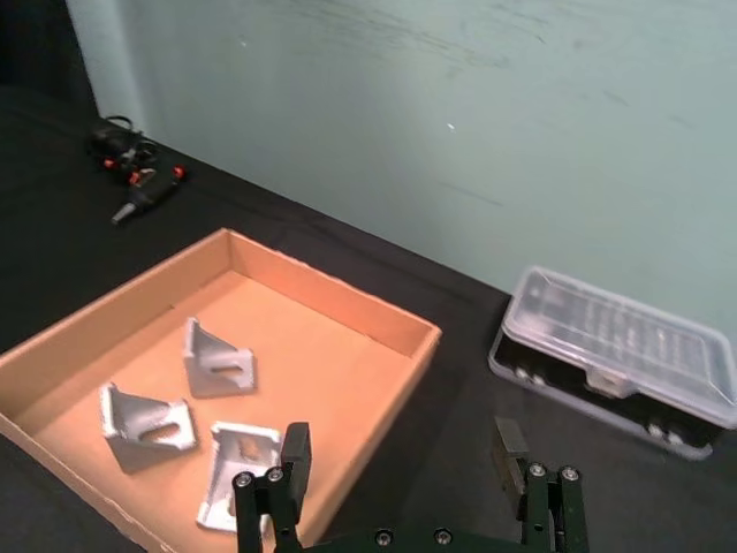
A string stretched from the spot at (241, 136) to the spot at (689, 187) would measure 29 inches.
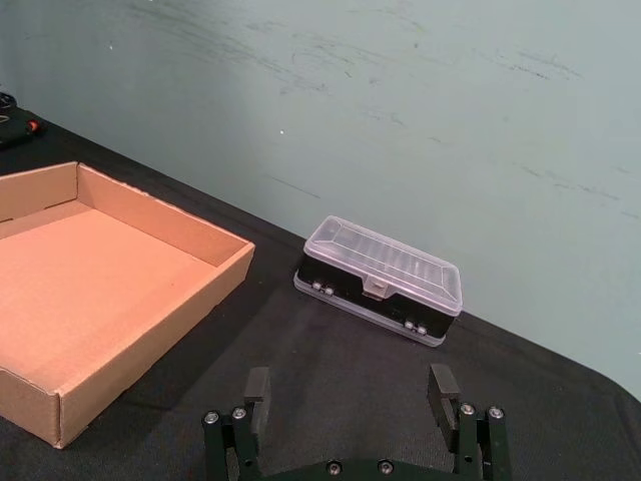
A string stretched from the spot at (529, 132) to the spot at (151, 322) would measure 23 inches.
